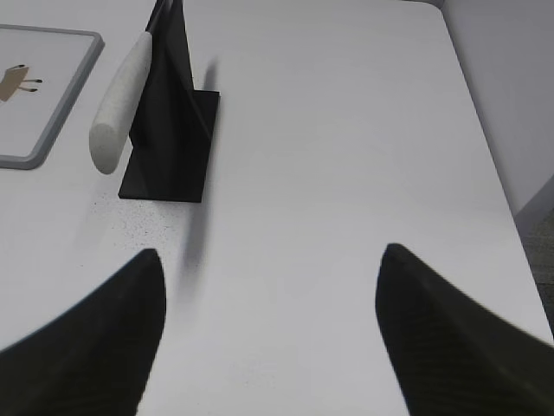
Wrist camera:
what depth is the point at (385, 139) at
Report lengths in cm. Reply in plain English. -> From the lens, the point at (385, 139) is about 47.2 centimetres away.
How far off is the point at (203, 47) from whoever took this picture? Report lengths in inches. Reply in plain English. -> In this image, the depth of the point at (203, 47) is roughly 21.8 inches.
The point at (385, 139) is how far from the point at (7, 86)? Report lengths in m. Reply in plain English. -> The vector from the point at (7, 86) to the point at (385, 139) has a length of 0.431 metres.
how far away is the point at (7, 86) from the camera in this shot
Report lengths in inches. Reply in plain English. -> Looking through the camera, the point at (7, 86) is about 19.1 inches away.
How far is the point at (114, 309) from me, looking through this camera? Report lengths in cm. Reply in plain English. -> The depth of the point at (114, 309) is 8.5 centimetres.
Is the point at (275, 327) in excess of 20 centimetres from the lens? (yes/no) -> Yes.
